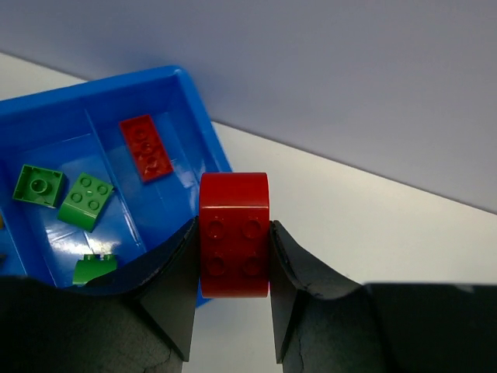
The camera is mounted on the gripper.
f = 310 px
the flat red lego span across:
3.2 cm
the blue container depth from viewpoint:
27.0 cm
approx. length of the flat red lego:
6.6 cm
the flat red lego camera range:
30.7 cm
